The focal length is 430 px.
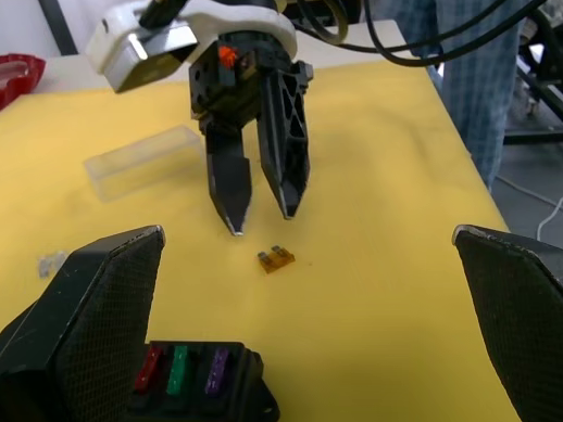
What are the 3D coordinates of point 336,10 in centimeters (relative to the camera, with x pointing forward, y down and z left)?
(22.6, -10.6, -2.9)

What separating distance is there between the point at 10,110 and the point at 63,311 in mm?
600

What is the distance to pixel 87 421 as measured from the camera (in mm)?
62

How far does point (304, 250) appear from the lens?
254 millimetres

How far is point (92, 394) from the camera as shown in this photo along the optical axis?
64 millimetres

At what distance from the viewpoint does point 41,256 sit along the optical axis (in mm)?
281

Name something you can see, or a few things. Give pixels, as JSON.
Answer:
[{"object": "clear cover", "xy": [145, 160]}, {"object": "person", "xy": [476, 35]}]

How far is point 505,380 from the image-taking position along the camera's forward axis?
8.2cm

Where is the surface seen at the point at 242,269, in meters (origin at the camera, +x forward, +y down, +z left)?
(0.247, 0.034, 0.022)

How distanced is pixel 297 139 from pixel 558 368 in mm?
172

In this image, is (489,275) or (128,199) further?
(128,199)

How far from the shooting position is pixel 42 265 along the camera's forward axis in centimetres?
26.6

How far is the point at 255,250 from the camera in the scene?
259mm

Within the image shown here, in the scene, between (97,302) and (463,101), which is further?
(463,101)

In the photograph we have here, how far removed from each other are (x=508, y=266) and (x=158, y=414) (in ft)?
0.415

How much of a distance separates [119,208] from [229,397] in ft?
0.663

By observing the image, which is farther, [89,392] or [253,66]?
[253,66]

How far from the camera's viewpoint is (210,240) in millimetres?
270
